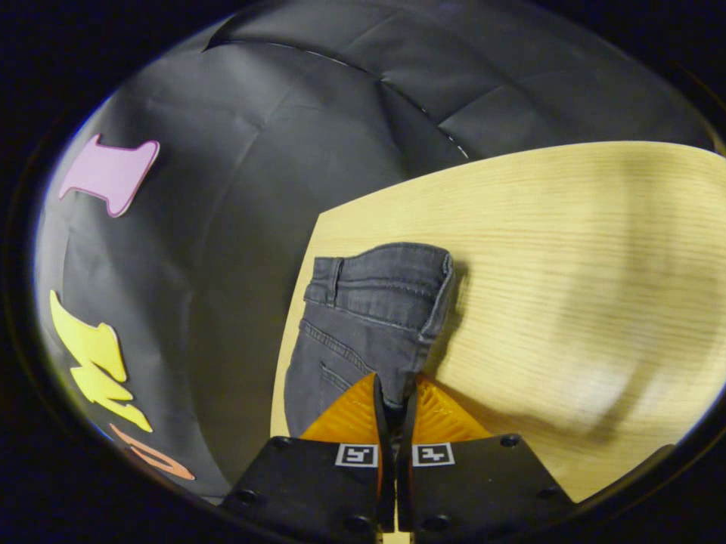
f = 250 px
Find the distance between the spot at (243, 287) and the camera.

roughly 418 millimeters

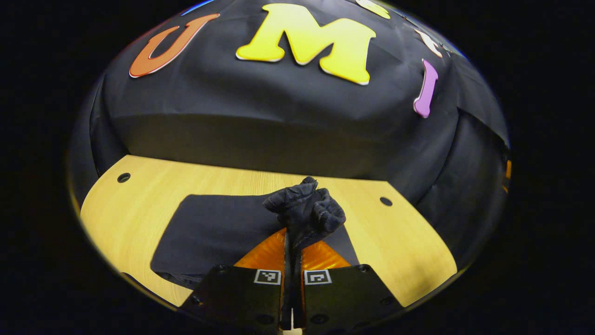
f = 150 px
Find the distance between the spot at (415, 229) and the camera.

roughly 307 millimeters

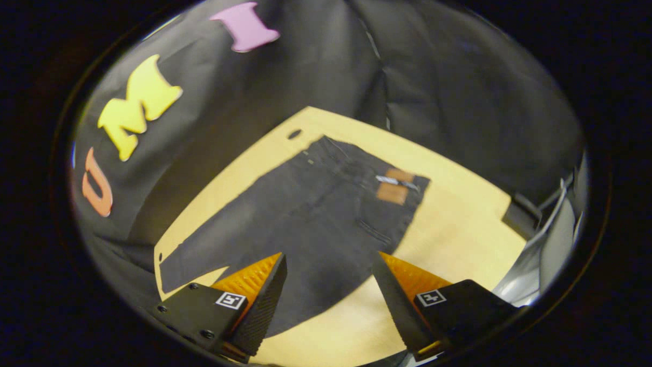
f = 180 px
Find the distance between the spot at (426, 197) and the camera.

roughly 252 millimeters

